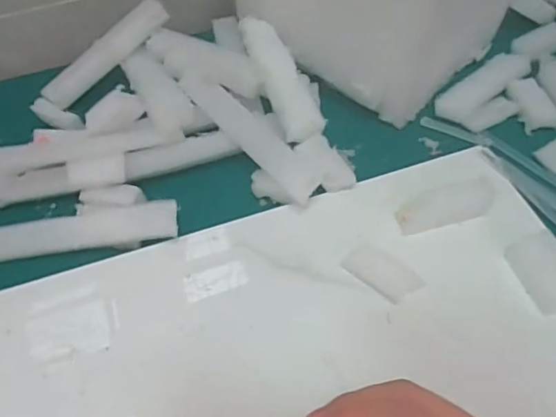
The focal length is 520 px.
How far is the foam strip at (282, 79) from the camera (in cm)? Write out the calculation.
Edge pixels: (248, 16), (304, 140)
Physical size ≈ 12.5 cm
Size in pixels = sqrt((304 - 248)^2 + (140 - 16)^2) = 136 px
Distance from the camera = focal length * physical size / size in pixels = 520 * 12.5 / 136 = 47.8 cm
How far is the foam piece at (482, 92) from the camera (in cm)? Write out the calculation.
Edge pixels: (439, 116), (525, 56)
Physical size ≈ 10.7 cm
Size in pixels = sqrt((525 - 439)^2 + (116 - 56)^2) = 105 px
Distance from the camera = focal length * physical size / size in pixels = 520 * 10.7 / 105 = 53.0 cm
